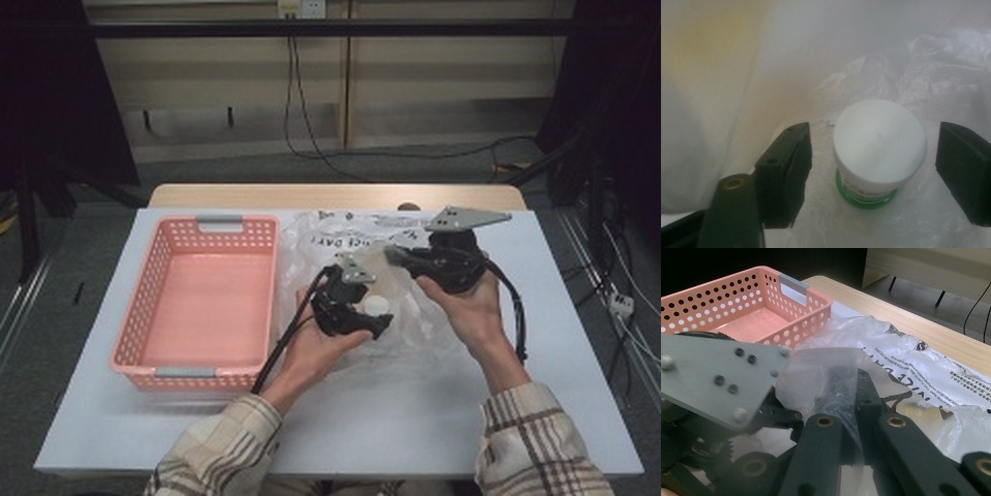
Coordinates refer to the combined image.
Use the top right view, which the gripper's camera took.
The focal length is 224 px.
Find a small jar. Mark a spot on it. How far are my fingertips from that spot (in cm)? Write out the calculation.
Where the fingertips would meet: at (873, 136), depth ≈ 11.2 cm
Small jar: at (879, 150), depth ≈ 9.9 cm
Ahead = object depth - fingertip depth = 9.9 - 11.2 = -1.3 cm
Right of the fingertips ≈ 0.1 cm
Down from the fingertips ≈ 0.5 cm
Straight-line distance = √(ahead² + right² + down²) = √((-1.3)² + 0.1² + 0.5²) = 1.4 cm
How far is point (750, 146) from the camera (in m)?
0.146
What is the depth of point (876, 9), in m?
0.233
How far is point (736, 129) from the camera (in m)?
0.152
